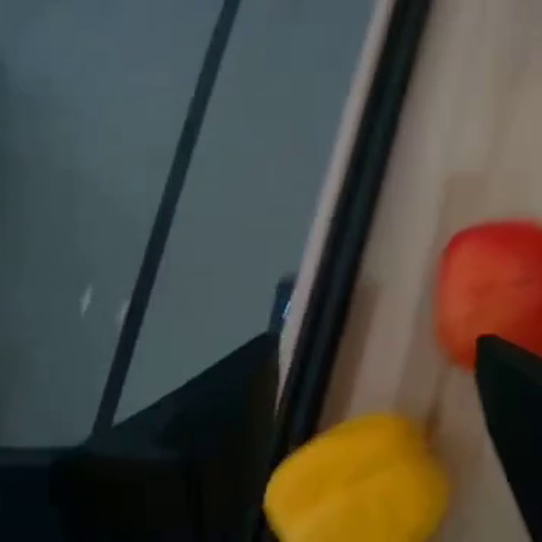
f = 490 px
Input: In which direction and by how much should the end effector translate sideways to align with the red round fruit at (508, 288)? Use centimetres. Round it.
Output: 6 cm right.
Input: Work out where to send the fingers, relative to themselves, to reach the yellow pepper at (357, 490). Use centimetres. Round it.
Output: 0 cm left; 11 cm down; 8 cm forward.
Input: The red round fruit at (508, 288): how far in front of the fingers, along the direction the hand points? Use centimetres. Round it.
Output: 9 cm.
